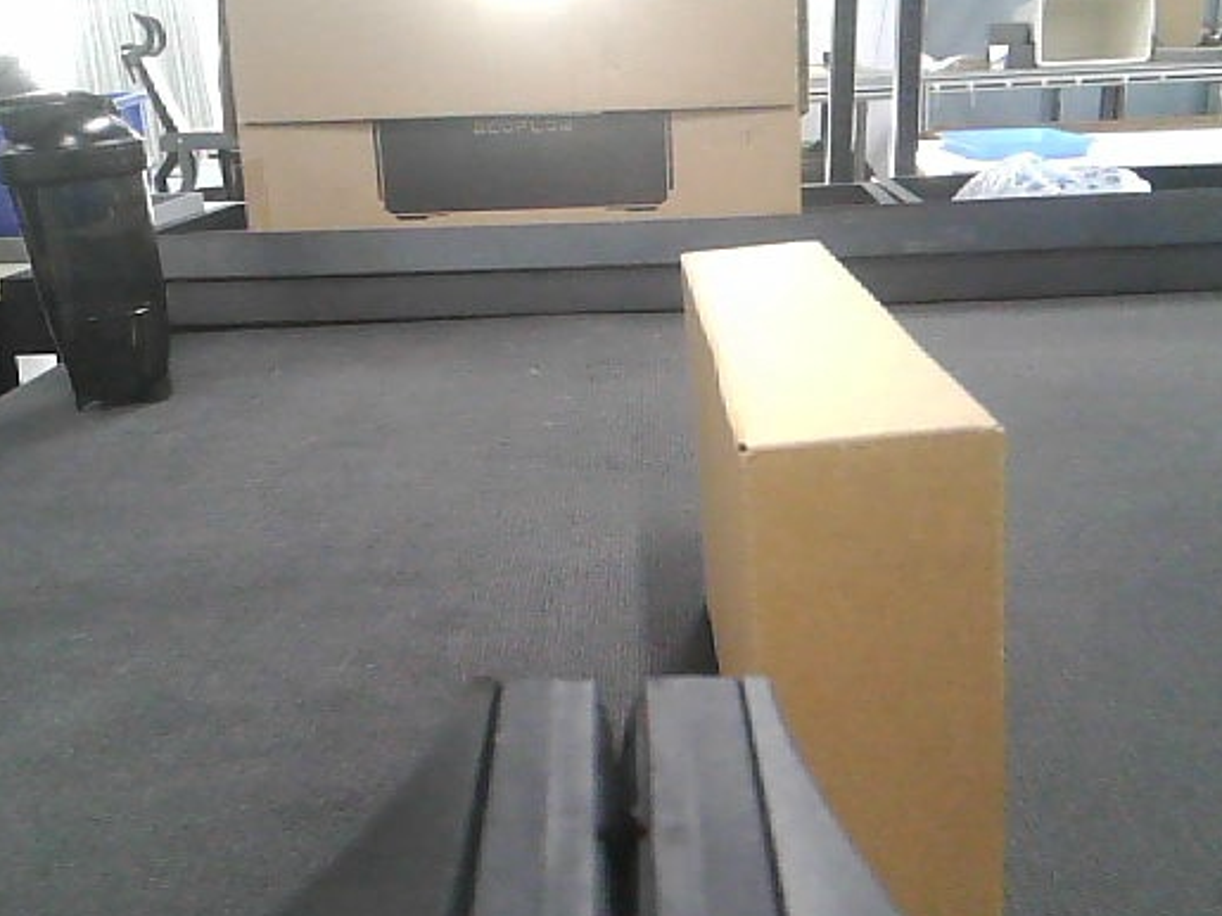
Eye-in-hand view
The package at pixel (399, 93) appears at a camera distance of 96.5 cm.
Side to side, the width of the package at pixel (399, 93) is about 17.4 cm.
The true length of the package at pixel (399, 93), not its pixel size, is 46.7 cm.
